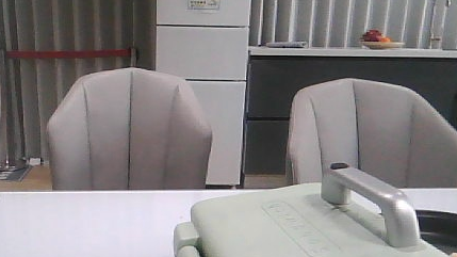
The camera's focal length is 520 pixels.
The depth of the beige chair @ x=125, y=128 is 1.628 meters.
